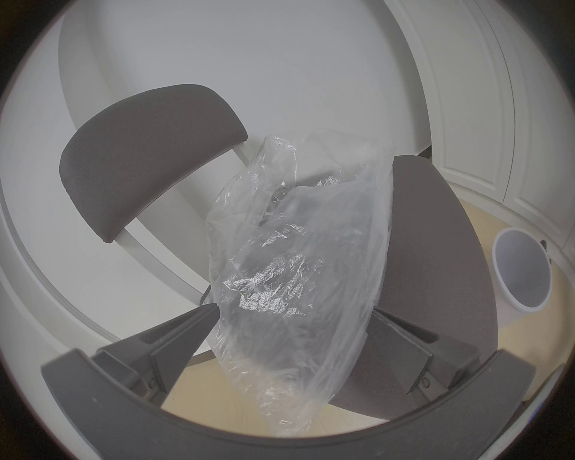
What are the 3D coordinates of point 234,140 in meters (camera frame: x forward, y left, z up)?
(0.327, 0.124, 0.214)

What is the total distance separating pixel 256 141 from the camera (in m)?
0.494

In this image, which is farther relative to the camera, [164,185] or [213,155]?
[213,155]

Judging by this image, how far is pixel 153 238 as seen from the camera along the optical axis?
0.837 ft

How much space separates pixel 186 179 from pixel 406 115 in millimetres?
1156

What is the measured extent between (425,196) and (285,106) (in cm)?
53.7

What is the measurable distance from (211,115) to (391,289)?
42.5 cm

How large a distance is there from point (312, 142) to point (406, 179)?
0.164 m

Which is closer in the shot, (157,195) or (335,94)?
(157,195)

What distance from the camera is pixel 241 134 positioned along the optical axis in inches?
13.29

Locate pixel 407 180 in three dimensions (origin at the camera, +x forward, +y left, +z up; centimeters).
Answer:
(18.5, -17.7, 7.3)

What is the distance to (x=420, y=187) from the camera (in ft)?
0.544

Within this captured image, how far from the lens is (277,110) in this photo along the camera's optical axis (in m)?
0.460

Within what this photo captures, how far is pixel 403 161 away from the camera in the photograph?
22.7cm

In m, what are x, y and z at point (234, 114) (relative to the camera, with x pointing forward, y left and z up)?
(0.319, 0.132, 0.292)

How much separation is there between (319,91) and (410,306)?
2.296 feet

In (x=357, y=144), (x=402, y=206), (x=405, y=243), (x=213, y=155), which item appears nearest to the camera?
(x=405, y=243)

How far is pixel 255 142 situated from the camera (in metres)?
0.493

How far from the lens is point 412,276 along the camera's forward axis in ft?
0.350

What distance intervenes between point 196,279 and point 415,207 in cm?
38.3

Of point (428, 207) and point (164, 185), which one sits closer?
point (428, 207)

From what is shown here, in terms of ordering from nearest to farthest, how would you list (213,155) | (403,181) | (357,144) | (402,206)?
(402,206) → (403,181) → (357,144) → (213,155)

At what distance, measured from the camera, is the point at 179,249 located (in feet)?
1.026
